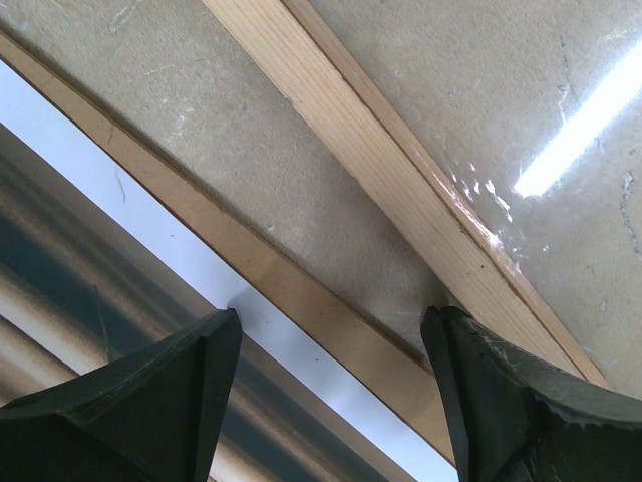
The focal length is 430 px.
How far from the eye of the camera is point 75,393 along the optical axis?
8.0cm

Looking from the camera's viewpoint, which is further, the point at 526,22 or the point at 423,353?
the point at 423,353

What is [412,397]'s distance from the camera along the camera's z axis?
15.8 centimetres

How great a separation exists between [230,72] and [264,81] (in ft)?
0.03

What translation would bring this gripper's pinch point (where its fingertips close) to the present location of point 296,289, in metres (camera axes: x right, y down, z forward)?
(-0.014, -0.010, 0.001)

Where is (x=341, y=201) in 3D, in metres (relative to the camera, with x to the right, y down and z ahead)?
(0.007, -0.013, 0.138)

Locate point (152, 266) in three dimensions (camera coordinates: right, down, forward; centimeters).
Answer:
(-5.7, 0.9, 15.3)

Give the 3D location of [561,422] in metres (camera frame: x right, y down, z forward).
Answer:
(0.036, 0.027, 0.060)

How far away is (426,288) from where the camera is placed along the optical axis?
0.472 ft

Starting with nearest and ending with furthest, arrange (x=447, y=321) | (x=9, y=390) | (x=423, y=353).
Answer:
(x=447, y=321) → (x=423, y=353) → (x=9, y=390)

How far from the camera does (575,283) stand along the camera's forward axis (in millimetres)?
136

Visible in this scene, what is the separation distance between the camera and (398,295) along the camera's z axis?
146 mm

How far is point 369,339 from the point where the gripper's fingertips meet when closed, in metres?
0.01

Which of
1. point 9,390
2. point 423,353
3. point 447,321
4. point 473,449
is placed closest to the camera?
point 473,449

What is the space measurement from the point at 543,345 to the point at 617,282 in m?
0.03

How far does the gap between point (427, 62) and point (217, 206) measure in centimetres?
7.8

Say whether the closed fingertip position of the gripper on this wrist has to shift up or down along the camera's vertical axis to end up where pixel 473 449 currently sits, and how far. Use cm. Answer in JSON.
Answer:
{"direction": "down", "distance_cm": 2.7}

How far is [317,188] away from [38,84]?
0.09m

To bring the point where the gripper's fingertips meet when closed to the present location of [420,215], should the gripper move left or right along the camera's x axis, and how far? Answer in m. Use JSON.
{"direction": "right", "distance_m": 0.025}

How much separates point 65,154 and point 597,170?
165mm

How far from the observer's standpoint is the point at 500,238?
0.14m

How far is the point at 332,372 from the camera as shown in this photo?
0.518 feet

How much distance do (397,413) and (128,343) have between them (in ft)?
0.34

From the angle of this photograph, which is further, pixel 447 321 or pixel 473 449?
pixel 447 321

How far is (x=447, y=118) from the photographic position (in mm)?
125

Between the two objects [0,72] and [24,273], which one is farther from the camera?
[24,273]

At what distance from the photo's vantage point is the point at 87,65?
0.442ft
